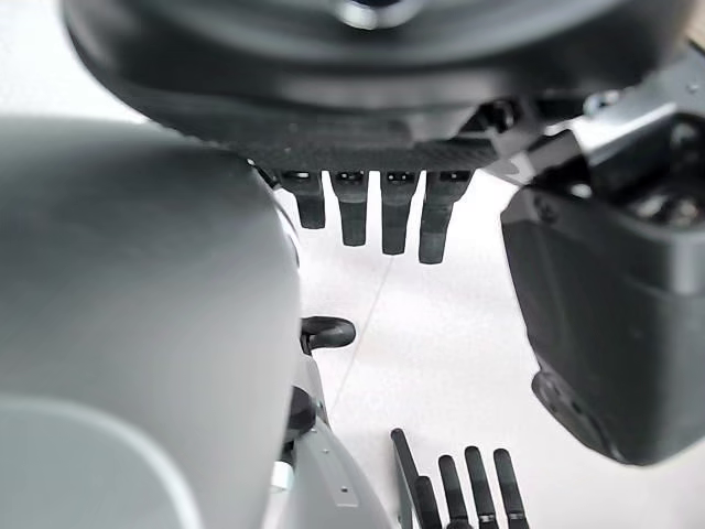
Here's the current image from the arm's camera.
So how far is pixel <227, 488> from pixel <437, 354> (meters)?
roughly 0.607 m
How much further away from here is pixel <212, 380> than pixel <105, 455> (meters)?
roughly 0.024 m
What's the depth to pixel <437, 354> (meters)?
roughly 0.686 m
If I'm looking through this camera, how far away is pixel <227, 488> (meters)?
roughly 0.116 m
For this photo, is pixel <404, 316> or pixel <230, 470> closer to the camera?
pixel <230, 470>
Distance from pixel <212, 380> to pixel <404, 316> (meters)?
roughly 0.547 m
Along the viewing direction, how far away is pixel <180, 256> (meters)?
roughly 0.125 m
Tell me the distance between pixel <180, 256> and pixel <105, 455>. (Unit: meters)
roughly 0.066 m
